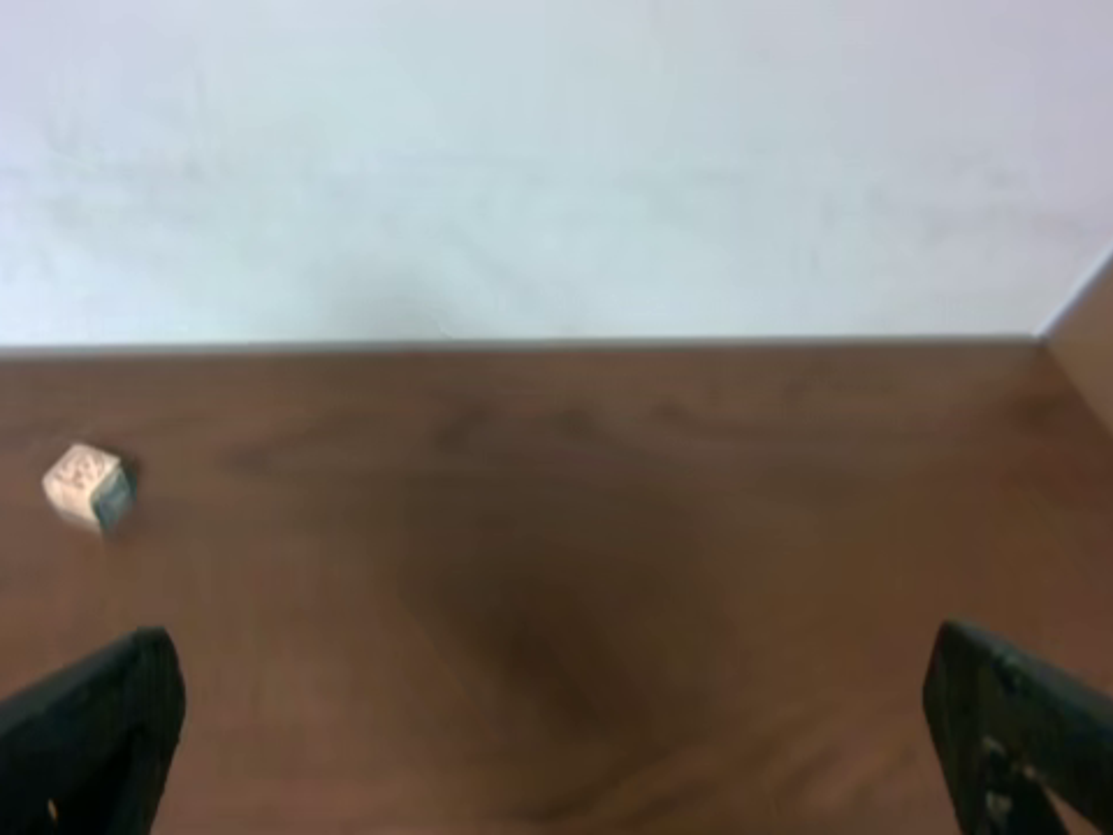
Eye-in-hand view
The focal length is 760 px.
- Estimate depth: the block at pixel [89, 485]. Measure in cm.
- Roughly 42.6 cm
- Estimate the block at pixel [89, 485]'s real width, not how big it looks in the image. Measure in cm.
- Roughly 4.7 cm
